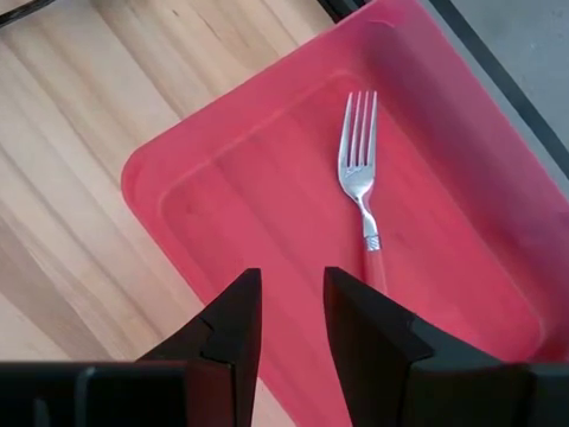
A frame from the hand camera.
Prompt: For this image, is the spot at 534,75 less than 100 cm away from the camera?
Response: no

Prompt: Camera distance of the spot at 433,201? [cm] Round it.
Response: approximately 27 cm

Prompt: How far back from the lens is the spot at 479,121? [cm] Round it.
Response: approximately 23 cm

Prompt: which is nearer, the spot at 160,350 or the spot at 119,299
Response: the spot at 160,350

Prompt: Please tell me the depth of the spot at 221,266 as seen from the camera. [cm] Round it.
Response: approximately 23 cm

